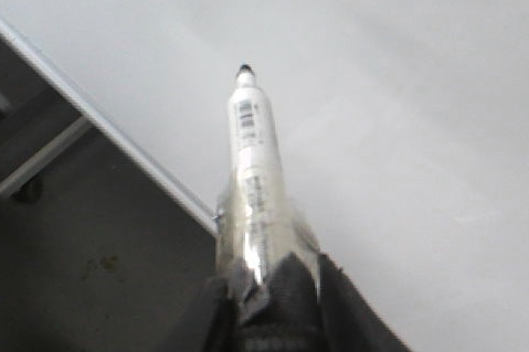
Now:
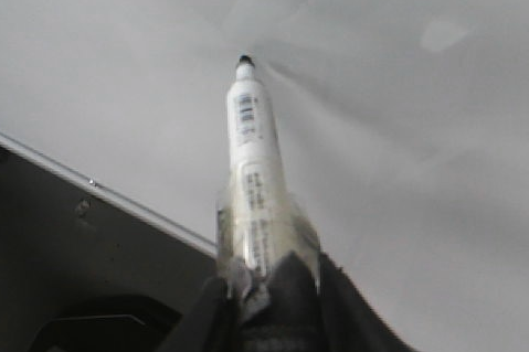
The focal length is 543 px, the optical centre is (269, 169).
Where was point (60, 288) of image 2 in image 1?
[35, 341]
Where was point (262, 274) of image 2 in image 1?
moved
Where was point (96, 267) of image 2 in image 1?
[79, 332]
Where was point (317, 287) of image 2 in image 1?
on the gripper
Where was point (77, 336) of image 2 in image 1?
out of view
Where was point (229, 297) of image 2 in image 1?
on the gripper
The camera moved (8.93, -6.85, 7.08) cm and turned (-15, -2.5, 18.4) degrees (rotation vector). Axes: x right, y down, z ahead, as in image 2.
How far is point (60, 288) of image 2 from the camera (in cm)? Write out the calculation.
Match in image 1: (35, 341)
Lens distortion: small
With the camera's turn undone = (35, 341) rotated by (15, 2.5, -18.4) degrees = (115, 250)
Parallax in x = 115 − 60 = 55 px
Pixels from centre = 115 − 269 = -154 px
Depth = (focal length × move right − pixels from centre × move ahead) ÷ parallax = (543 × 8.93 − (-154) × 7.08) ÷ 55 = (4848.99 − (-1090.32)) ÷ 55 = 5939.31 ÷ 55 = 108.0 cm
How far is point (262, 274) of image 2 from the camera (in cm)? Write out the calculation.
Match in image 1: it moved, so can't triangulate
Depth ≈ 11.4 cm
